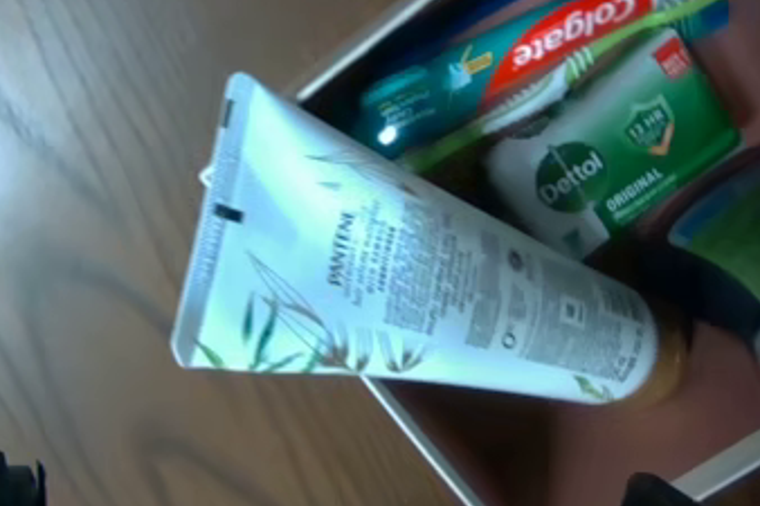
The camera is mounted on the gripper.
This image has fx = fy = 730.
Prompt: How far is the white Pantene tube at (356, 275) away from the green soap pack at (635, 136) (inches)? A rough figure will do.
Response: 5 inches

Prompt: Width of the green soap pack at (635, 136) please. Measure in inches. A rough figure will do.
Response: 2 inches

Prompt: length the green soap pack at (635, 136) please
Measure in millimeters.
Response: 83 millimeters

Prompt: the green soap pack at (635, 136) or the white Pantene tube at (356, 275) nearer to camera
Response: the white Pantene tube

